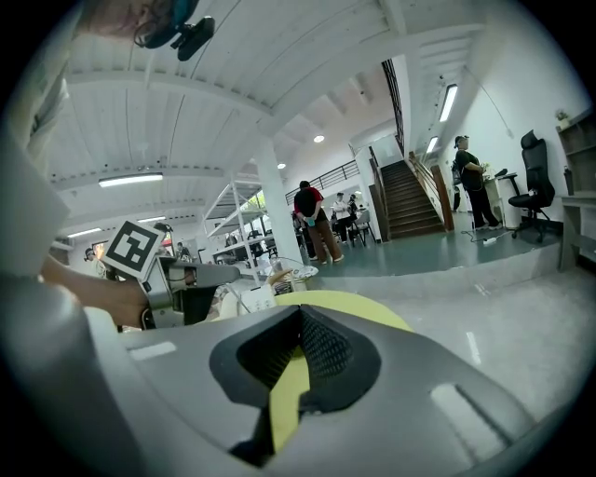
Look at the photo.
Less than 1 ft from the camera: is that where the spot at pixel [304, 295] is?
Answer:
no
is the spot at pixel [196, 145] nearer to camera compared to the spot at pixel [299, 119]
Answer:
yes
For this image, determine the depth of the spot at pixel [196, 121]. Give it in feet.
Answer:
4.5 ft
